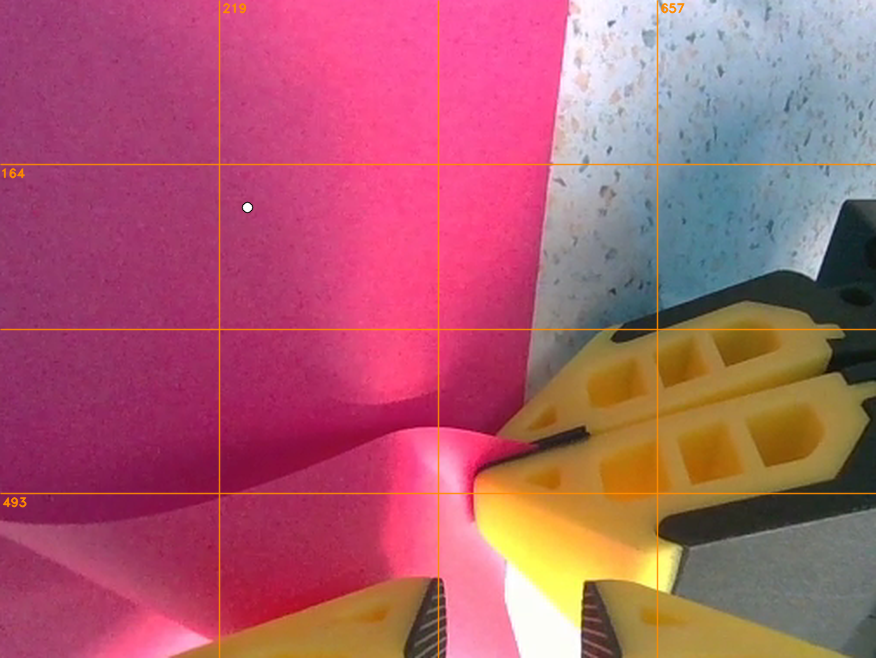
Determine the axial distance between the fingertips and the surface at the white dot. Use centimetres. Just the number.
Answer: 2.0
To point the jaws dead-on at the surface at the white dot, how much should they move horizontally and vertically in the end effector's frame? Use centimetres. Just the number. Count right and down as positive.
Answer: [-3.6, -5.1]
